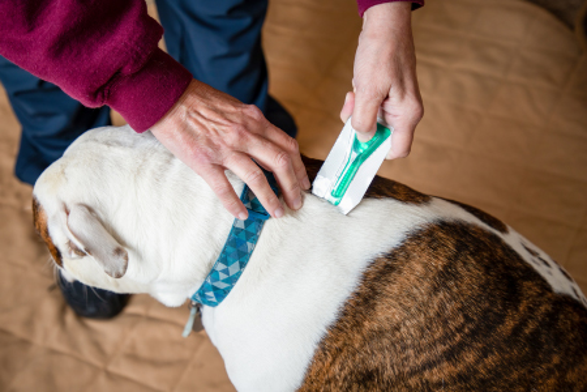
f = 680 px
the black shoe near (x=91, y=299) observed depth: 37.3 in
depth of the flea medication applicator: 27.1 in
